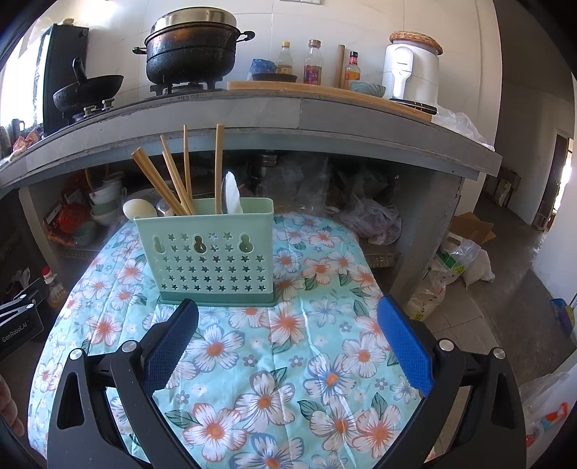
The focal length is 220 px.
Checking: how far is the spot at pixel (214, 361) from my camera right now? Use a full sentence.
From where the picture was taken, the spot at pixel (214, 361) is about 8.9 inches away.

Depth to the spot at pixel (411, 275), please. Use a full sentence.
The distance between the lens and the spot at pixel (411, 275) is 26.5 inches.

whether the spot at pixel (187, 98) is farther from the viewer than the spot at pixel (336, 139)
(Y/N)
N.

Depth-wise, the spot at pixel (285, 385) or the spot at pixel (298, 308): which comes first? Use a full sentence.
Of the spot at pixel (285, 385) and the spot at pixel (298, 308), nearest the camera position is the spot at pixel (285, 385).

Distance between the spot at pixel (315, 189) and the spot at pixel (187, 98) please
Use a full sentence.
The Euclidean distance from the spot at pixel (315, 189) to the spot at pixel (187, 98) measures 16.8 inches.

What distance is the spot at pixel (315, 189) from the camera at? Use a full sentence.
The image puts the spot at pixel (315, 189) at a depth of 24.7 inches.

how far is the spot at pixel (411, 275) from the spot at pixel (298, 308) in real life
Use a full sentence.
The estimated distance from the spot at pixel (411, 275) to the spot at pixel (298, 308) is 21.9 inches.

